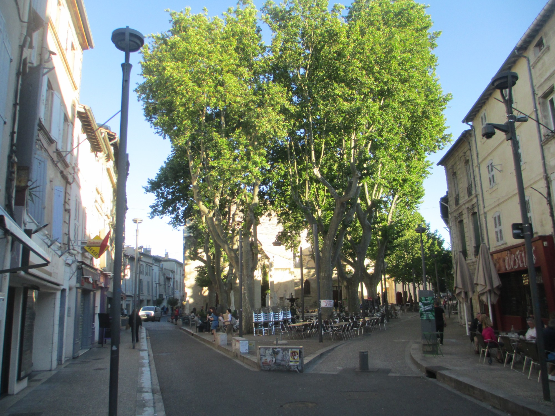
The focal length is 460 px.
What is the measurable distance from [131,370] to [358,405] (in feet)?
24.5

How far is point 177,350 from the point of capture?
18.8 metres

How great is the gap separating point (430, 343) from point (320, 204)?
12.7 metres

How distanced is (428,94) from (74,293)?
62.9ft

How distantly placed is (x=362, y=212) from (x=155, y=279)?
56644 millimetres

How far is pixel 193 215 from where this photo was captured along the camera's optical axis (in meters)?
30.8

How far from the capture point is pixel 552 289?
14484mm

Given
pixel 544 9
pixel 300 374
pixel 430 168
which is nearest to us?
pixel 300 374

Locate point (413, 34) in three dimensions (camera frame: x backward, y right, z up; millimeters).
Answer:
(-22125, 6605, 8436)

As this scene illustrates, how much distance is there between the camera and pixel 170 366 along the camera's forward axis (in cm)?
1383

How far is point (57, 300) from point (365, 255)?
59.1 ft

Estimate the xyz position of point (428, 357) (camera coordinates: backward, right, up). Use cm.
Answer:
(-1290, 427, -424)

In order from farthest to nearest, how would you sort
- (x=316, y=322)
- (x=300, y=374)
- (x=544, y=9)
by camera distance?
(x=316, y=322) > (x=544, y=9) > (x=300, y=374)

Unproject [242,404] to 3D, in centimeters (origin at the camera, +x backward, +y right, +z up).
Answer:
(-802, -61, -346)

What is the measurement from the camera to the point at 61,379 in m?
11.4

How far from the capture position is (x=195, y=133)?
69.4ft

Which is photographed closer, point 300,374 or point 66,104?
point 300,374

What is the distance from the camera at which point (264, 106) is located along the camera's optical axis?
20359 millimetres

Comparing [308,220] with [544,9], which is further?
[308,220]

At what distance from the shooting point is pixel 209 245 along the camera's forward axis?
35.0 meters

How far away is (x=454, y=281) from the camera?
17078 millimetres

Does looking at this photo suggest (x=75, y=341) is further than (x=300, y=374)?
Yes

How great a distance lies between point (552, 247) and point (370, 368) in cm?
750
